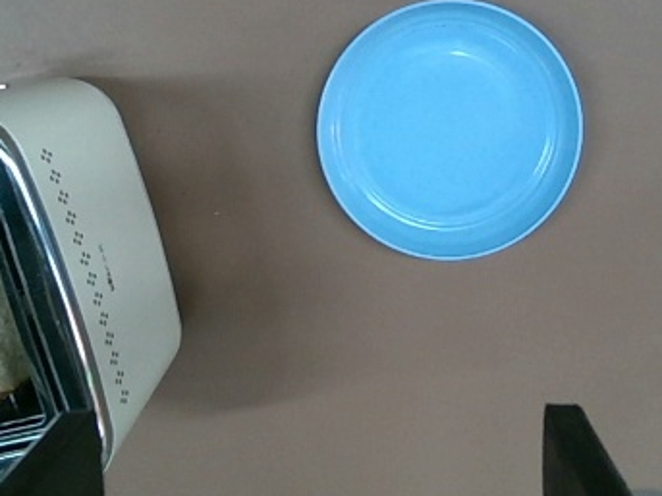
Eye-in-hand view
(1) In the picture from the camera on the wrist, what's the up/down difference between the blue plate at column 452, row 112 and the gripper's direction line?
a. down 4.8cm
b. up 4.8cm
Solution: b
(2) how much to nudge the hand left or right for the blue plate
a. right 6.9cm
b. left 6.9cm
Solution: a
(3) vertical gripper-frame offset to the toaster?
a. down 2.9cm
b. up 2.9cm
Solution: b
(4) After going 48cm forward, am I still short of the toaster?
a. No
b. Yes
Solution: a
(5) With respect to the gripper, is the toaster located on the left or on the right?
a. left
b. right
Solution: a
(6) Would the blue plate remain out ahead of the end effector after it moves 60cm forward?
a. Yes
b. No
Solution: b
